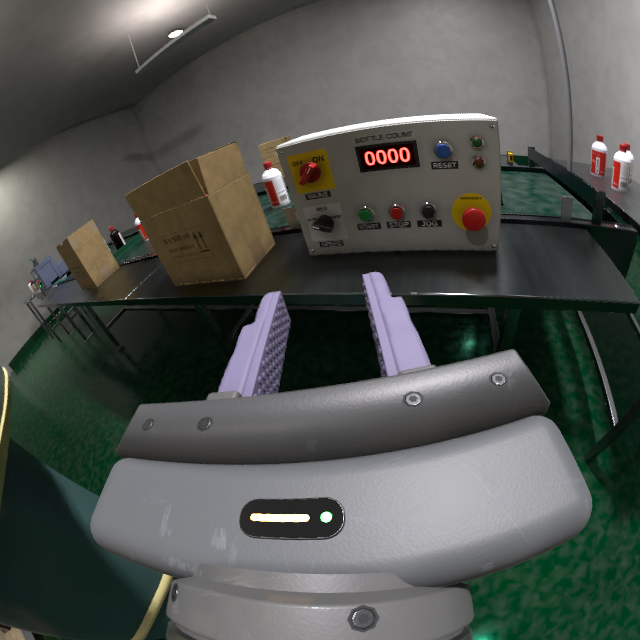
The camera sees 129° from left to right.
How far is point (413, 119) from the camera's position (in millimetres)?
350

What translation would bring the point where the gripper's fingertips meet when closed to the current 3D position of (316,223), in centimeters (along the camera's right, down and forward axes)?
(-0.9, -16.6, 35.2)

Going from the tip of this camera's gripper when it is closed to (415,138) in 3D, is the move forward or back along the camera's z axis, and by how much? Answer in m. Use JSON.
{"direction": "forward", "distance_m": 0.207}

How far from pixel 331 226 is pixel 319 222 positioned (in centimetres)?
2.5

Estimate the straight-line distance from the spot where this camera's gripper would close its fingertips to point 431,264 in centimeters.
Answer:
37.2

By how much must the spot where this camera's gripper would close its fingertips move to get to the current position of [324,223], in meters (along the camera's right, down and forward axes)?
(0.006, -0.166, 0.354)

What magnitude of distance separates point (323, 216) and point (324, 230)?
28 millimetres

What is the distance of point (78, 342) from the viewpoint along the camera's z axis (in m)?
2.469

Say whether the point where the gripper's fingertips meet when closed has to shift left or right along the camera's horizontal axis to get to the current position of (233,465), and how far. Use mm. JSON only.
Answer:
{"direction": "left", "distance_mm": 21}

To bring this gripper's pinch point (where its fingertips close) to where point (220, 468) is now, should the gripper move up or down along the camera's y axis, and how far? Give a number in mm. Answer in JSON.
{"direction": "down", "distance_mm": 43}

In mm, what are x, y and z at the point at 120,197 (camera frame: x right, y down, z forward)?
(-4272, -2623, 4671)

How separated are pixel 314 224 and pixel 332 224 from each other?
34mm

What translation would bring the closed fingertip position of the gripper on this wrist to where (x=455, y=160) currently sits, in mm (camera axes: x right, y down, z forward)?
(207, -235, 207)

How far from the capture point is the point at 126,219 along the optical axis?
4.911 metres

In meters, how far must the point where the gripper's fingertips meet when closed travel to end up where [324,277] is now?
0.368

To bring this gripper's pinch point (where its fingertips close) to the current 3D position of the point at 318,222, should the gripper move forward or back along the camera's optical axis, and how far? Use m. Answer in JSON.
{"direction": "forward", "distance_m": 0.355}

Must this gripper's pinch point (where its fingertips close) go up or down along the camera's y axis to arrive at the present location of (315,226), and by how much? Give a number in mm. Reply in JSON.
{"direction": "up", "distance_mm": 159}

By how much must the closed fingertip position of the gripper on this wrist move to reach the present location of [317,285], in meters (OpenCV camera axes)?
(-0.007, -0.049, 0.348)

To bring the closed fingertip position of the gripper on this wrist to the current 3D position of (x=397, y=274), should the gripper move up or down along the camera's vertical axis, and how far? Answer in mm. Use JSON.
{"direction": "up", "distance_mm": 65}

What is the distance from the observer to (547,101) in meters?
2.332
